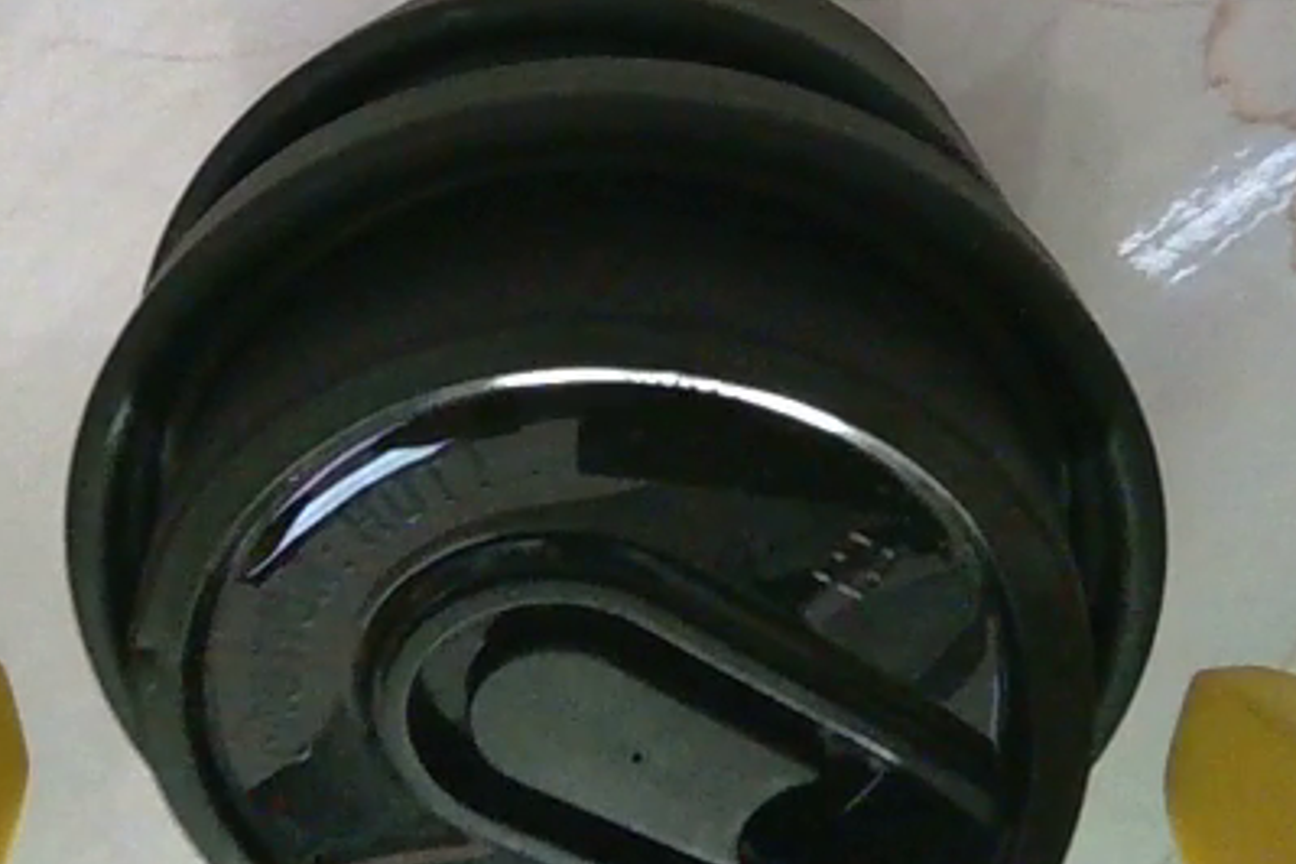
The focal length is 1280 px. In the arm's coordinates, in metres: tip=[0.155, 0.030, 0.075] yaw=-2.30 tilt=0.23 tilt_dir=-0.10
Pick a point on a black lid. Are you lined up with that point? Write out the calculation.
Black lid: at (602, 469)
Going straight down, the gripper lands at: (596, 725)
Gap right in the picture ≈ 0.001 m
Gap up in the picture ≈ 0.022 m
Picture right, in the arm's axes = (cos(yaw), sin(yaw)) = (cos(-2.30), sin(-2.30)) = (-0.666, -0.746)
Picture up, in the arm's axes = (-sin(yaw), cos(yaw)) = (0.746, -0.666)
Move = gap right × picture right + gap up × picture up = 0.001 × (-0.666, -0.746) + 0.022 × (0.746, -0.666) = (0.016, -0.015) m
New position = tip + move = (0.155, 0.030) + (0.016, -0.015) = (0.171, 0.015) m
Distance to move = √(0.016² + (-0.015)²) = 0.022 m
Lined up (within 0.02 m)? 0.022 ≥ 0.02, so no
